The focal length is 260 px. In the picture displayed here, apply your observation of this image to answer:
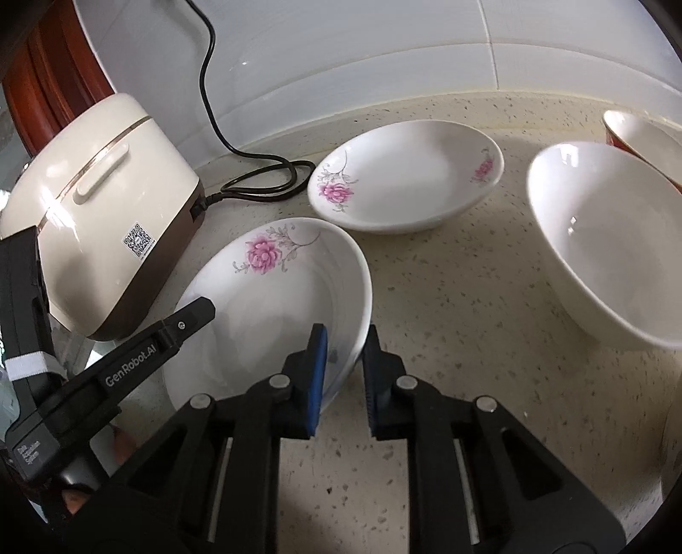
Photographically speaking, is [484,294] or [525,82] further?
[525,82]

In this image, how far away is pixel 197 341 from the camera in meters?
0.162

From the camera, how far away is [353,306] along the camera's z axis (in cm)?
12.6

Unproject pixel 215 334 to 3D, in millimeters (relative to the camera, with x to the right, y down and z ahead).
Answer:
(-91, 45, 165)

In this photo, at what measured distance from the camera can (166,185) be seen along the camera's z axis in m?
0.226

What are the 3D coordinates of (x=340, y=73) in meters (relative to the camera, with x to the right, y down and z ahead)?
(-0.005, -0.211, 0.224)

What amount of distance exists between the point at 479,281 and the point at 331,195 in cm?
12.9

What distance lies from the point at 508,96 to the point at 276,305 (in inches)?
11.39

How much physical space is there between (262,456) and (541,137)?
31.4 centimetres

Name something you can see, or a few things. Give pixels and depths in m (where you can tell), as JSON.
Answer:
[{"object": "rice cooker", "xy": [102, 222]}, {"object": "tiled wall", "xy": [384, 51], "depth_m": 0.194}, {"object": "white bowl", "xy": [597, 239]}]

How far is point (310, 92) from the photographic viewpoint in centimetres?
24.9

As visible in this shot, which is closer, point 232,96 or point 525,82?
point 525,82

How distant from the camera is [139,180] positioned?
193 millimetres

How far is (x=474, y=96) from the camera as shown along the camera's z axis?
20.1cm

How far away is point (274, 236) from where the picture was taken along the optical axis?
17.9cm

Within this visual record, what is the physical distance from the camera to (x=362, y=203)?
204 mm

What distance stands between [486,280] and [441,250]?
3.4 centimetres

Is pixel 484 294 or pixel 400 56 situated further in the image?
pixel 400 56
